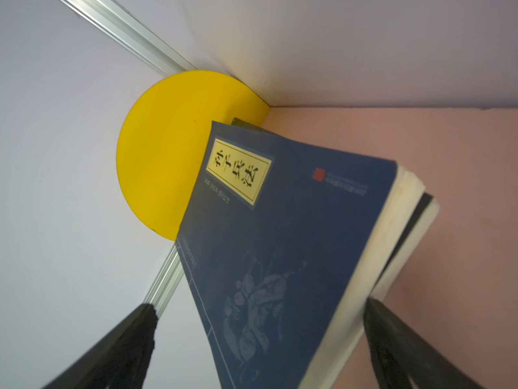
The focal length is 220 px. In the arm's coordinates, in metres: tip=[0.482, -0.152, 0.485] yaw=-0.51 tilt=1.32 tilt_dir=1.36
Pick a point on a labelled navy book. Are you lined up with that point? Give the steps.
Labelled navy book: pixel (285, 235)
Going straight down, the gripper lands at: (275, 317)
Gap right in the picture: about 0.016 m
Gap up in the picture: about 0.031 m
Picture right, in the arm's axes = (cos(yaw), sin(yaw)) = (cos(-0.51), sin(-0.51)) = (0.873, -0.488)
Picture up, in the arm's axes = (-sin(yaw), cos(yaw)) = (0.488, 0.873)
Move = gap right * picture right + gap up * picture up = 0.016 * (0.873, -0.488) + 0.031 * (0.488, 0.873) = (0.029, 0.019) m
Target = tip + move = (0.482, -0.152) + (0.029, 0.019) = (0.511, -0.133) m
Distance to move = sqrt(0.029^2 + 0.019^2) = 0.035 m
Lined up (within 0.02 m)? 0.035 >= 0.02, so no
